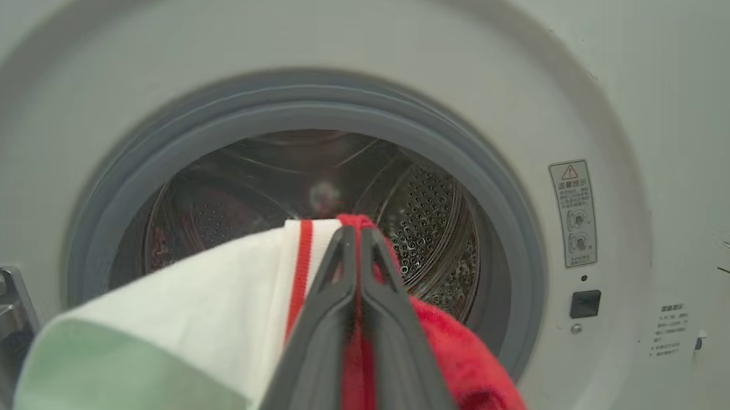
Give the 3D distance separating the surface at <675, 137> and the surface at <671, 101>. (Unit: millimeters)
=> 22 mm
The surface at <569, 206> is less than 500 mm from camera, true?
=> Yes
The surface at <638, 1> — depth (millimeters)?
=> 180 mm
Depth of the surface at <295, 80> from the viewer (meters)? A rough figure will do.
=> 0.19 m
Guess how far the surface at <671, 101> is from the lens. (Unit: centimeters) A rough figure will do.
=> 19 cm
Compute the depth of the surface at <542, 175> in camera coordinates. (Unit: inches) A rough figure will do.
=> 9 in
